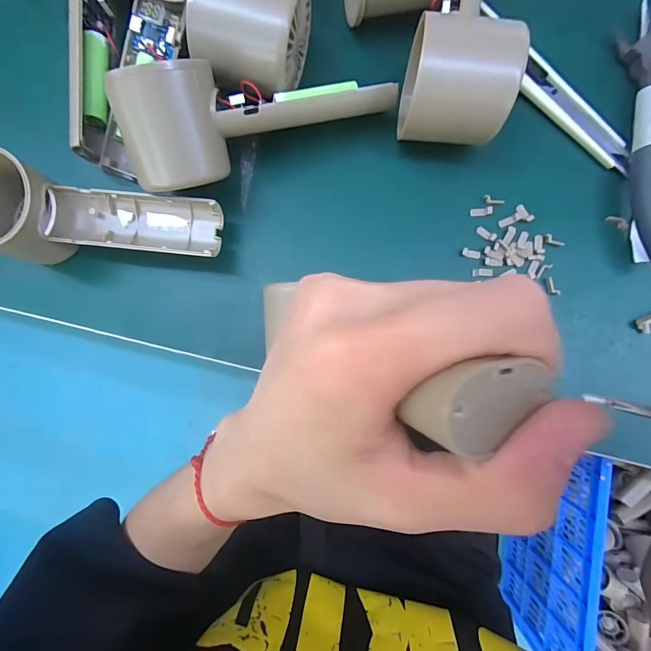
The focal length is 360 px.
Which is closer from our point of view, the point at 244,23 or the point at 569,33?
the point at 244,23

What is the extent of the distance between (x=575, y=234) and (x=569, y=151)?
5.2 centimetres

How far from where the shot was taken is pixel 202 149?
213 millimetres

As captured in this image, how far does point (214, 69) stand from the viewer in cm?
21.1

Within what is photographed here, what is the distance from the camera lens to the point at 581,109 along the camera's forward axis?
244mm

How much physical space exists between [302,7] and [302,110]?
2.16 inches

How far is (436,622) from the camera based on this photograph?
0.24 m

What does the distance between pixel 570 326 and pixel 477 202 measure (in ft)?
0.32

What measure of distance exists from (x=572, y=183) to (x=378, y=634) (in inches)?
12.87

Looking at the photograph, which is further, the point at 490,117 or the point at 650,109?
the point at 650,109

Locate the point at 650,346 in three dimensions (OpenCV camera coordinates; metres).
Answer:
(0.199, 0.015, 0.241)

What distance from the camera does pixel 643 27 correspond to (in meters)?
0.25

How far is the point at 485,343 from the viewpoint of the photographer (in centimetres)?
8.9

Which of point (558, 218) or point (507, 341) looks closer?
point (507, 341)

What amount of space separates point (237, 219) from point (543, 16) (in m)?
0.24

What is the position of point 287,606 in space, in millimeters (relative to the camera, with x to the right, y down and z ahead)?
(-29, 205, 248)

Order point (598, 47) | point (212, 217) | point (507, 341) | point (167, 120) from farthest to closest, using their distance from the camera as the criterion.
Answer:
point (598, 47), point (212, 217), point (167, 120), point (507, 341)

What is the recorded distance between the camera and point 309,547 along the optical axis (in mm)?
323

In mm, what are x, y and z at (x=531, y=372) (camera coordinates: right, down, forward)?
(50, 12, 94)

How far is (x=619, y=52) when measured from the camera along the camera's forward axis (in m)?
0.25

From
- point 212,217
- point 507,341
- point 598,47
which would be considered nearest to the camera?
point 507,341

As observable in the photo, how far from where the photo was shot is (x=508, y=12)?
262 mm

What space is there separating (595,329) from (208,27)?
0.29 metres
